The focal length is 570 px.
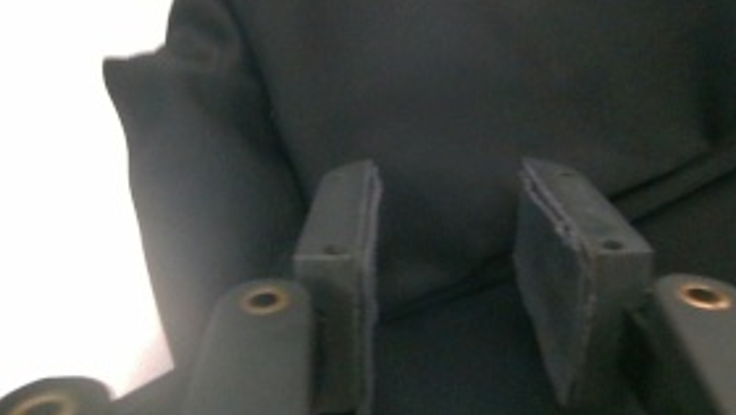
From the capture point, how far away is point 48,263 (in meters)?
0.13

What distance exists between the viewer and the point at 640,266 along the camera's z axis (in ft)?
0.23

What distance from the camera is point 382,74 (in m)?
0.16

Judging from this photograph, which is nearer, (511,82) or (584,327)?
(584,327)

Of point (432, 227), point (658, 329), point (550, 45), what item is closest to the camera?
point (658, 329)

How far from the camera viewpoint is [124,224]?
4.81 inches

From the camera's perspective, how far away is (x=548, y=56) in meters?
0.16

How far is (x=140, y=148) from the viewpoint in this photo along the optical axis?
13.3cm

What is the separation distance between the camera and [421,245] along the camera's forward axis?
128 millimetres

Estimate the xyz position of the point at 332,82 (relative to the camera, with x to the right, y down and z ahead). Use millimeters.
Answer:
(-10, -34, 156)

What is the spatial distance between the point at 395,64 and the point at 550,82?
4.4 cm

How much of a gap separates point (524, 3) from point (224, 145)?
0.10 m

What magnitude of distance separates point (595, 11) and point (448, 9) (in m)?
0.04

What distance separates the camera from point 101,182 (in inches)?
5.34

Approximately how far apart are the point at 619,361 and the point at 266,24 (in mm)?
129

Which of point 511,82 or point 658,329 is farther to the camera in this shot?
point 511,82

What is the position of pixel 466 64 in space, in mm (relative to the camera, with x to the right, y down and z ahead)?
(28, -40, 158)

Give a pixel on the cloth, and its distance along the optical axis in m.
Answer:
[524, 27], 0.162 m
